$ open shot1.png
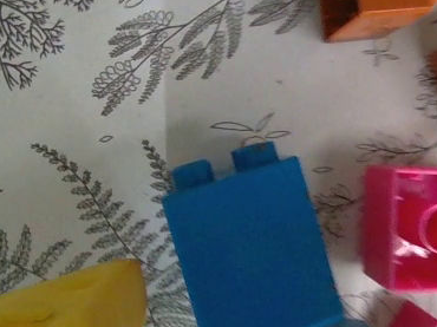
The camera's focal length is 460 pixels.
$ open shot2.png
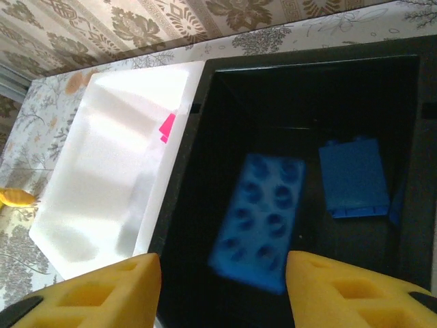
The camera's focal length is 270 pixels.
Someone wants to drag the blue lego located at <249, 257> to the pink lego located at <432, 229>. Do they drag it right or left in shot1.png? Right
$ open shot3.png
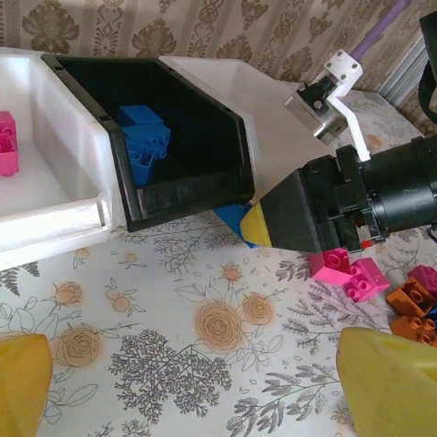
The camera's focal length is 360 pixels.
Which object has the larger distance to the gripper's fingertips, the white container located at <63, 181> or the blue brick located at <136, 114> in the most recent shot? The blue brick
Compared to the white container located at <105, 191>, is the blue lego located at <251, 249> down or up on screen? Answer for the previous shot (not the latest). Down
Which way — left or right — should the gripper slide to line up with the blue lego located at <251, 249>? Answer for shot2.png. Right
